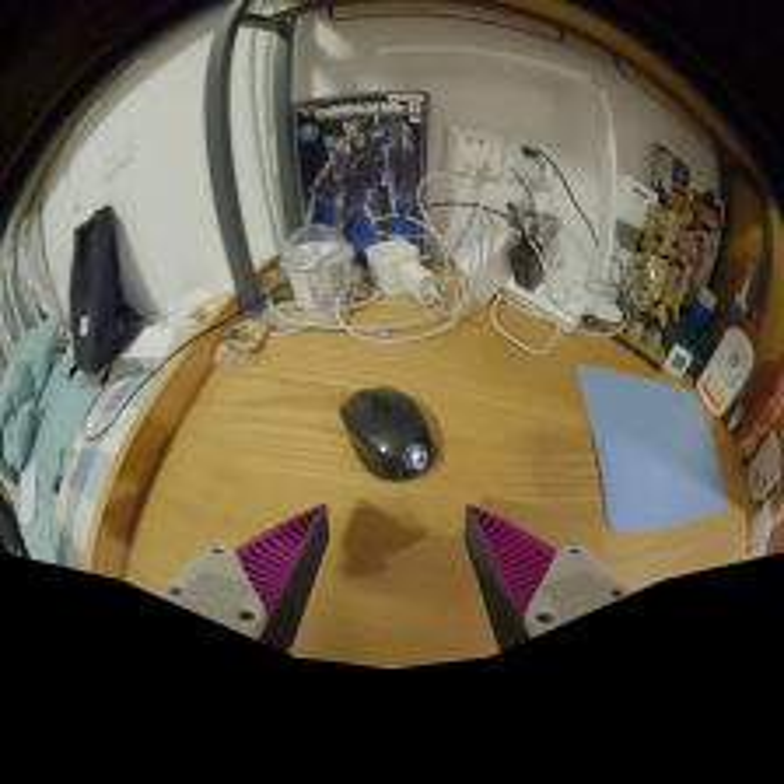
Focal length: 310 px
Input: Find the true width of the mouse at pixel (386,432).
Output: roughly 59 millimetres
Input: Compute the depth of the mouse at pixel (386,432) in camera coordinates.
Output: roughly 237 millimetres
